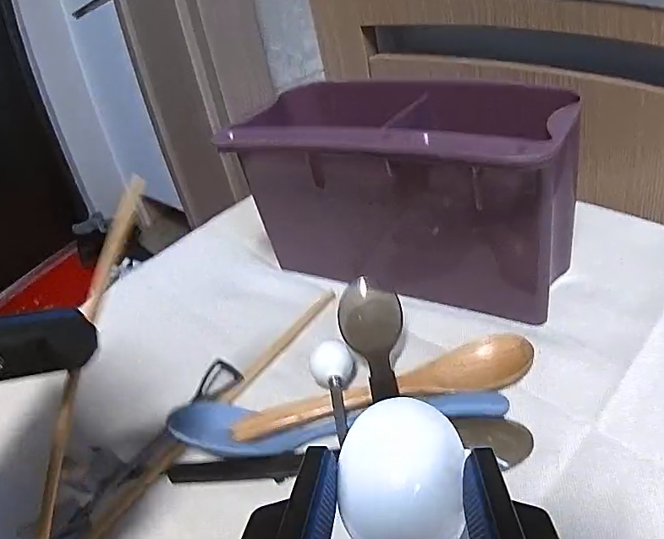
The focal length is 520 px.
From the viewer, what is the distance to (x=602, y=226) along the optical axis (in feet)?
1.03

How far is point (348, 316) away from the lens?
8.60 inches

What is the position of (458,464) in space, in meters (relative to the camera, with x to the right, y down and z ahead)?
(0.030, 0.046, 0.115)

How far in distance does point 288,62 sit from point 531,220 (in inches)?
12.53

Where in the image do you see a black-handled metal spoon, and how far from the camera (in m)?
(370, 316), 0.215 m

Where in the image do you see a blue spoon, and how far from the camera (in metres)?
(208, 426), 0.236 metres

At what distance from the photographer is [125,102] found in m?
1.37

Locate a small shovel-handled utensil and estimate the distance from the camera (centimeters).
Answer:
(221, 379), 27.7 centimeters

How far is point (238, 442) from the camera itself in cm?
22.9

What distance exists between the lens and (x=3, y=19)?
1330mm

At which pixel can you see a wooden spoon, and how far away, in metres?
(445, 375), 0.234 metres

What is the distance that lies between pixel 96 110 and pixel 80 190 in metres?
0.29

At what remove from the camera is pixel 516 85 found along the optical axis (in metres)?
0.26

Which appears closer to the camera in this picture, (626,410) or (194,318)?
(626,410)

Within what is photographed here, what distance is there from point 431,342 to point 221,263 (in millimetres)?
177

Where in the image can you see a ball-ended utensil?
(331, 364)

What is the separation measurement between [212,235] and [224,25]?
175mm

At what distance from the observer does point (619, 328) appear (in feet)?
0.78

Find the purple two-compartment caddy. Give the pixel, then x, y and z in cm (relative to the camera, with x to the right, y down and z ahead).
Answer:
(411, 210), at (3.9, -2.9, 25.4)

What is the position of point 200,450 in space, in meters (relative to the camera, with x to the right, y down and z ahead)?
(-0.066, 0.087, 0.239)

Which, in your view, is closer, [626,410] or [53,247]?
[626,410]

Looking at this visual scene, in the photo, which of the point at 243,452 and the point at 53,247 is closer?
the point at 243,452

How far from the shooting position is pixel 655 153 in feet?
0.95
